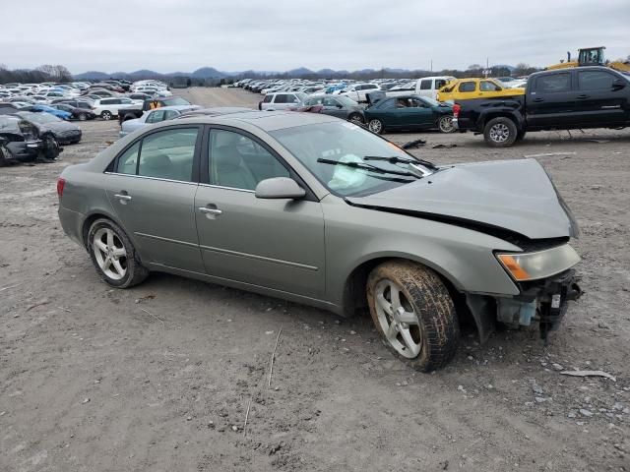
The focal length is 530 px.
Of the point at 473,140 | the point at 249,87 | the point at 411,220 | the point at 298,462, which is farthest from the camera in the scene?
the point at 249,87

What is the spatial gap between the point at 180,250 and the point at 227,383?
1.42 meters

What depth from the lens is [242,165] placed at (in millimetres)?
4078

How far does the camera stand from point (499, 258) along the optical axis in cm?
296

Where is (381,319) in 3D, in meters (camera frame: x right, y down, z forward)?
(0.45, 0.56, 3.58)

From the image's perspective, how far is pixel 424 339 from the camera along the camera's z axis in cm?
323

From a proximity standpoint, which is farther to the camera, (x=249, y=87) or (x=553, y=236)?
(x=249, y=87)

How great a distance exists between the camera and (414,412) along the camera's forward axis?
3.00 m

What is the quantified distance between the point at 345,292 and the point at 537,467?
5.07ft

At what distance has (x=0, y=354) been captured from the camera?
4.02 metres

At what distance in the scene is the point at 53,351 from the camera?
13.2 feet

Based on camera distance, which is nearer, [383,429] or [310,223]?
[383,429]

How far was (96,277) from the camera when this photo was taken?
5.53m

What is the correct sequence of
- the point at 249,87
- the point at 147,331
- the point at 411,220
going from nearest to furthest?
the point at 411,220
the point at 147,331
the point at 249,87

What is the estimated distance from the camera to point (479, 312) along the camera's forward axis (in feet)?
10.3

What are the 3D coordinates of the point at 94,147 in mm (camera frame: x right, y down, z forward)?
(-8168, -3256, 19703)

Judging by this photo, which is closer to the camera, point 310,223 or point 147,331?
point 310,223

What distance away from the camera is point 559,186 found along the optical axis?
8.38 metres

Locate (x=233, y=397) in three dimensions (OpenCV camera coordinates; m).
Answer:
(-0.50, 1.00, 3.28)

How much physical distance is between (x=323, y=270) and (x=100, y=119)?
3853 cm

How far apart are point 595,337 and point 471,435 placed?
142 centimetres

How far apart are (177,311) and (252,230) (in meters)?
1.21

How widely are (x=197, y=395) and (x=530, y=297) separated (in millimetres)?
2073
